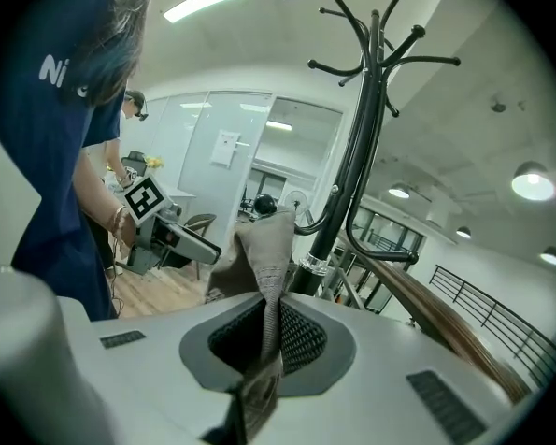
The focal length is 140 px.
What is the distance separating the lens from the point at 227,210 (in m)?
1.821

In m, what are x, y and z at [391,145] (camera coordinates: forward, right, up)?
(2.562, 2.638, 1.772)

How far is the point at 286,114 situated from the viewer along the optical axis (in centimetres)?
334.0

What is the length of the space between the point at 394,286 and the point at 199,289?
1.495 meters

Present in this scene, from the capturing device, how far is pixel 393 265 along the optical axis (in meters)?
0.431

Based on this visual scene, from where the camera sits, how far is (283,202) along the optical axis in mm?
4587

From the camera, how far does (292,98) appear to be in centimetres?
145.8

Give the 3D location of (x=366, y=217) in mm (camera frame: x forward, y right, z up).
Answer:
(4708, 3227, 184)

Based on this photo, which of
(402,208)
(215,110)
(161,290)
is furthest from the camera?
(402,208)

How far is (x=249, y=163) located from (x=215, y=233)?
1.076m

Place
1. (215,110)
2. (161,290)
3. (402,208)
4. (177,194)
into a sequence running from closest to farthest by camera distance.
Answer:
(161,290)
(177,194)
(215,110)
(402,208)

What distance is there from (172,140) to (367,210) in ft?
19.089

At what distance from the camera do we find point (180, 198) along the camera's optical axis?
1.406m

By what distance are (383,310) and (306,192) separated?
5490mm

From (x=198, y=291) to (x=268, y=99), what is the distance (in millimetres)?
2429

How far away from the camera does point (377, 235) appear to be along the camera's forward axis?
4601 millimetres

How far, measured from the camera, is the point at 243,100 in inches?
61.96

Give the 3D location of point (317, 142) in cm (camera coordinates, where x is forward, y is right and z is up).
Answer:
(373.4, 115.7, 231.6)

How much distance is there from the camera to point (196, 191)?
6.069 ft

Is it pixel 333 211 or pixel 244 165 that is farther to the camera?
pixel 244 165

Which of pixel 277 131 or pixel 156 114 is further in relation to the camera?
pixel 277 131

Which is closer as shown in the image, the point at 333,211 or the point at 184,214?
the point at 333,211

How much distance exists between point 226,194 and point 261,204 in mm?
1817
